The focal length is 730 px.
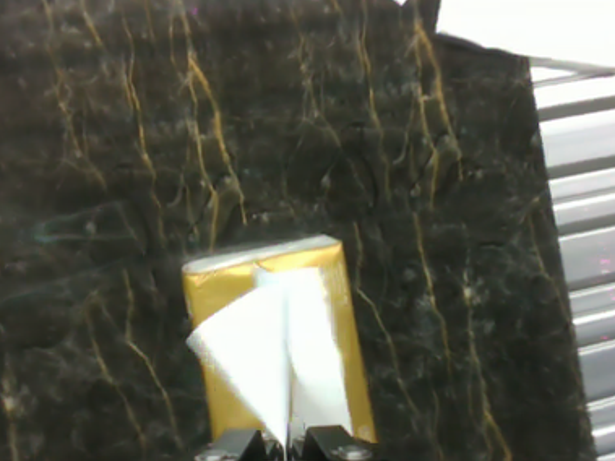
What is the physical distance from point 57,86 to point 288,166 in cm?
14.5

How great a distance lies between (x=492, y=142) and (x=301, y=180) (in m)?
0.133

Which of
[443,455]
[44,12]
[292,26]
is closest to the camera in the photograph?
[44,12]

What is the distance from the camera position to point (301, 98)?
462 mm

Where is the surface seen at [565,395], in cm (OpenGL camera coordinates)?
(17.8, -11.4, -50.9)

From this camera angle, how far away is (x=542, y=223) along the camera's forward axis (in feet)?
1.645

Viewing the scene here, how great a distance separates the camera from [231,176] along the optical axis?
454 mm

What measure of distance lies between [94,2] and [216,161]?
0.383 feet

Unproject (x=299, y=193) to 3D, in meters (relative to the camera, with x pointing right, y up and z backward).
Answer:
(-0.005, 0.023, -0.464)

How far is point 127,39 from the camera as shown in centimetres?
43.8

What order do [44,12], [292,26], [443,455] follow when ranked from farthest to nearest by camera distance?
[443,455] > [292,26] > [44,12]

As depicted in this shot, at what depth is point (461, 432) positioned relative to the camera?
0.492m

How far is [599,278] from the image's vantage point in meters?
0.514

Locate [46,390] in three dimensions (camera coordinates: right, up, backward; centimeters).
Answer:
(-15.6, -9.5, -43.6)

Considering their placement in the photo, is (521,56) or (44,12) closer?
(44,12)

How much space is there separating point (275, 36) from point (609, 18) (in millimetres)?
232

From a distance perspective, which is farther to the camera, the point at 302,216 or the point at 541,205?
the point at 541,205

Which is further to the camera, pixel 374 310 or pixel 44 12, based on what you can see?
pixel 374 310

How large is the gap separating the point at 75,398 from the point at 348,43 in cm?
27.7

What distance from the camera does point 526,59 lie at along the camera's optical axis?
1.620 feet

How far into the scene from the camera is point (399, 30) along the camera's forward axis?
47.4cm

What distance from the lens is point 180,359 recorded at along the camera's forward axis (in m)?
0.452

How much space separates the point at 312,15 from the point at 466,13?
103mm
